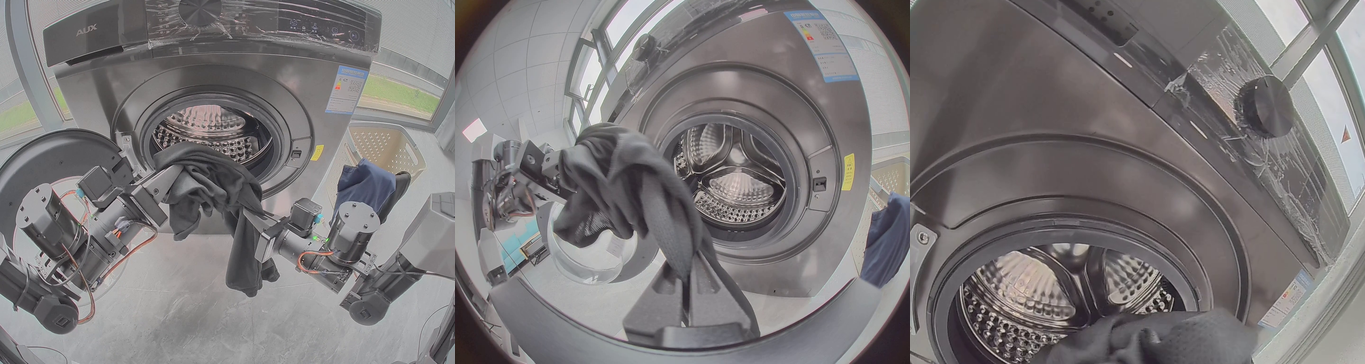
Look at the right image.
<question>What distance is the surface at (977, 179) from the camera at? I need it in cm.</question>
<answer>17.7 centimeters</answer>
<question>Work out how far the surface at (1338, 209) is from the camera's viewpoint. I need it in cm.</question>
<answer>28.1 centimeters</answer>
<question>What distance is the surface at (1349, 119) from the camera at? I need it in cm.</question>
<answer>123.9 centimeters</answer>
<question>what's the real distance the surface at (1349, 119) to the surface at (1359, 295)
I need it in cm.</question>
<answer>154.4 centimeters</answer>
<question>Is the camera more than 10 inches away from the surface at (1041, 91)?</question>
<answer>no</answer>
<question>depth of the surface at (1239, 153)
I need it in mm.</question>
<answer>212 millimeters</answer>
